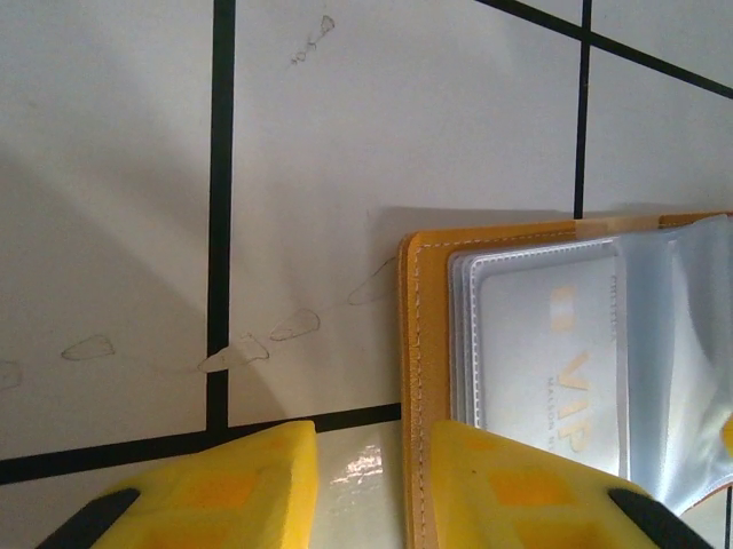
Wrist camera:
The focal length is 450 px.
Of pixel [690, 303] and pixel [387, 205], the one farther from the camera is pixel [690, 303].
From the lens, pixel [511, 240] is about 115 millimetres away.
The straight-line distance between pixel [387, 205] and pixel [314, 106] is 26 millimetres.
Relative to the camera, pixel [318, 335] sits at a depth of 94 millimetres.
